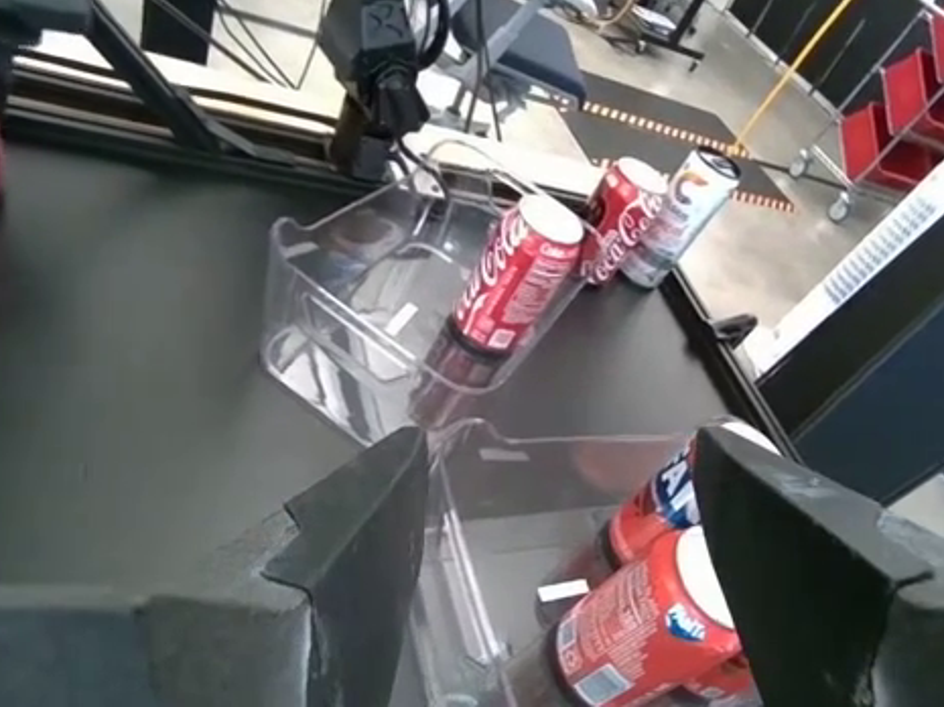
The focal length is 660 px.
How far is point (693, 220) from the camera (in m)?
0.663
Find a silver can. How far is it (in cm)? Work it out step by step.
Position in the image: (707, 177)
Edges: (632, 279), (724, 156)
Size in the image = √((724 - 632)² + (279 - 156)²) = 154 px
Physical size ≈ 15.7 cm
Depth = focal length · physical size / size in the image = 660 · 15.7 / 154 = 67.3 cm
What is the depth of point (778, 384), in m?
1.870
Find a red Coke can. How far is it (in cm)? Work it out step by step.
Position in the image: (622, 208)
Edges: (582, 271), (648, 165)
Size in the image = √((648 - 582)² + (271 - 165)²) = 125 px
Physical size ≈ 12.1 cm
Depth = focal length · physical size / size in the image = 660 · 12.1 / 125 = 63.9 cm
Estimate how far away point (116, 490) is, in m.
0.358
